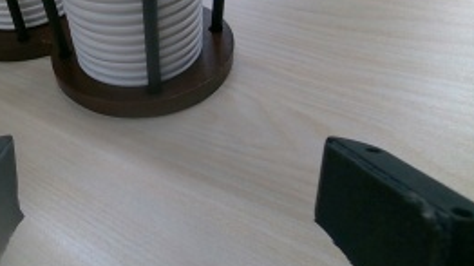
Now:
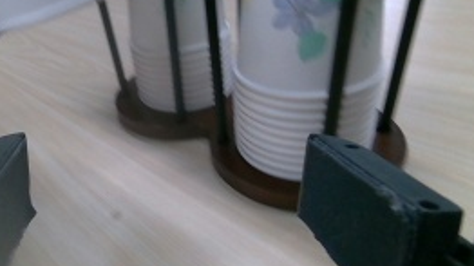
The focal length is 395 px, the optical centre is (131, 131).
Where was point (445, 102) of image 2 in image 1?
[274, 1]
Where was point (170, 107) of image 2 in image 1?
[9, 24]
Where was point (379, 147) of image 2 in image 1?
[212, 46]
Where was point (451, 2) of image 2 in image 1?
out of view
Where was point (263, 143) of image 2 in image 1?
[95, 52]
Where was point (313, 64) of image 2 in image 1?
out of view
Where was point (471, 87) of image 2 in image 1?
out of view
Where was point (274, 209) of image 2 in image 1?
[114, 117]
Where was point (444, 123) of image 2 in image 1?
[270, 21]
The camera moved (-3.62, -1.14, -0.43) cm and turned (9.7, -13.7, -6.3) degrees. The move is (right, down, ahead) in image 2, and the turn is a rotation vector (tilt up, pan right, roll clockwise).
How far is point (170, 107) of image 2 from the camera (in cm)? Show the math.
In image 1: (9, 24)
Lens distortion: small
With the camera's turn undone = (9, 24) rotated by (-9.7, 13.7, 6.3) degrees = (117, 89)
Parallax in x = 117 - 170 = -53 px
Pixels from centre = 117 - 131 = -14 px
Depth = (focal length * move right - pixels from centre * move ahead) / parallax = (395 * (-3.62) - (-14) * (-0.43)) / (-53) = (-1429.9 - 6.02) / (-53) = -1435.92 / (-53) = 27.1 cm
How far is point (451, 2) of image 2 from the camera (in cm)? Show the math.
In image 1: out of view, so can't triangulate
Depth ≈ 37.4 cm
